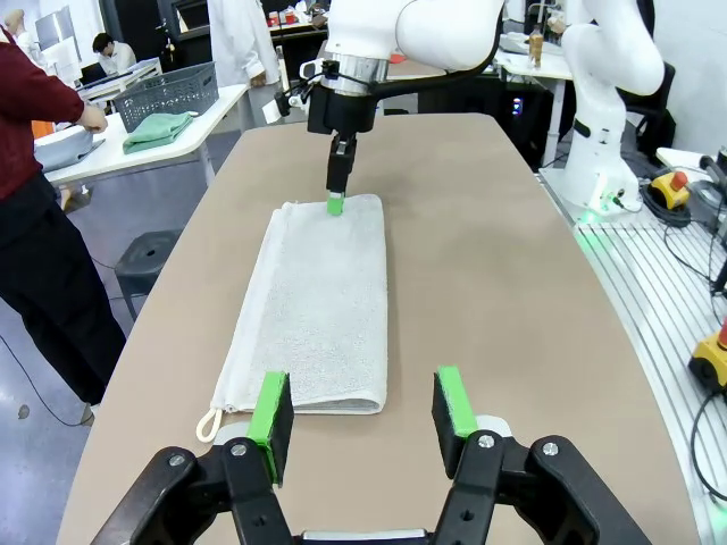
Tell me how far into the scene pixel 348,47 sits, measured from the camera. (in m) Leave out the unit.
0.456
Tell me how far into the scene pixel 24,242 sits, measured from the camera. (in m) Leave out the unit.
0.685
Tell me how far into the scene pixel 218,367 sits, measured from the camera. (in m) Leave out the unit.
0.416
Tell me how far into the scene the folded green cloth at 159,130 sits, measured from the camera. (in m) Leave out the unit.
0.940
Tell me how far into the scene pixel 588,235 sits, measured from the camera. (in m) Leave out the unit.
0.754
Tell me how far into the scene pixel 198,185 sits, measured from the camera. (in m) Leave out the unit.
2.690
